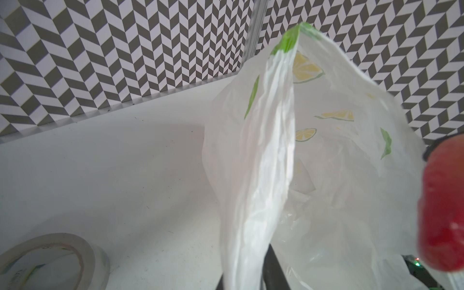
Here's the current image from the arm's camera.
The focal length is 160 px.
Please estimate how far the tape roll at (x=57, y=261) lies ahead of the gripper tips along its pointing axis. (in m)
It's 0.076 m.

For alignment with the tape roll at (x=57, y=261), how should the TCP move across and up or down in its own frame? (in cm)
The in-plane displacement from the gripper axis to the tape roll at (x=57, y=261) amounts to 25.3 cm to the left and 12.5 cm down.

